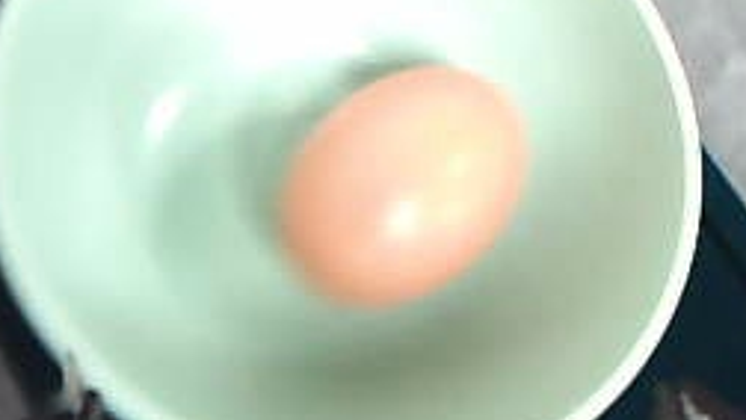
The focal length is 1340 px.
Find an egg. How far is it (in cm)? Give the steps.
Location: (407, 181)
Opposite edges: (304, 275), (505, 96)
Apparent span = √((505 − 304)² + (275 − 96)²) = 269 px
Actual span ≈ 5.8 cm
Distance from the camera = focal length × actual span / apparent span = 1340 × 5.8 / 269 = 28.9 cm
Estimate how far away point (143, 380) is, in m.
0.23
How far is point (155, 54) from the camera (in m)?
0.29
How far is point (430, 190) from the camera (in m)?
0.28
